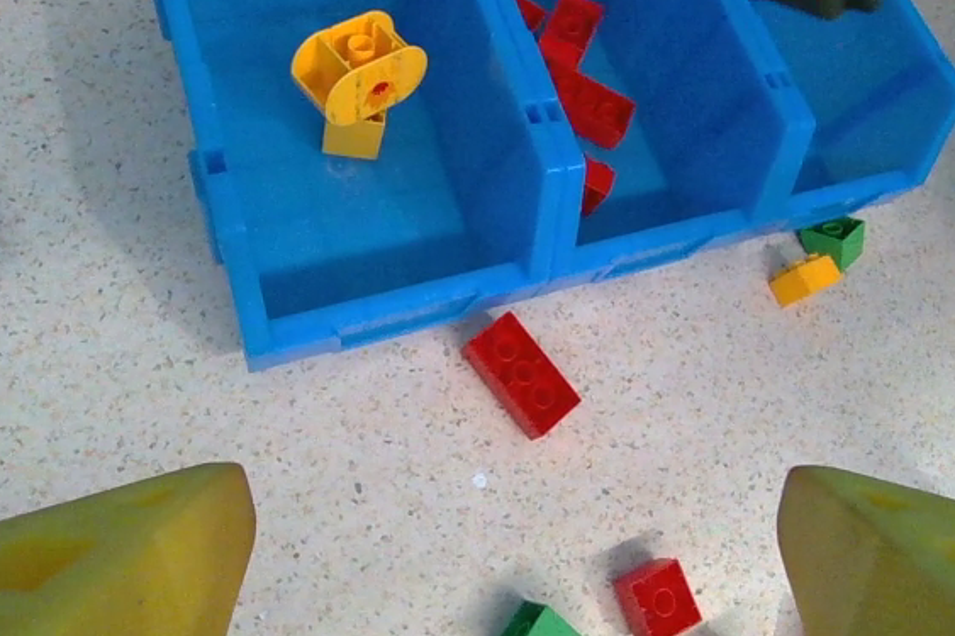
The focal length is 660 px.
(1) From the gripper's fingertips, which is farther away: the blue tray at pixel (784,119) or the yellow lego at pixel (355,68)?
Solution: The blue tray
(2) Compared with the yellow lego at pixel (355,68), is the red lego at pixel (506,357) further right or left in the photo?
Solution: Right
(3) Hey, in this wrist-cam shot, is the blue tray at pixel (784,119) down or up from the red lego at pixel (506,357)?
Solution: Up
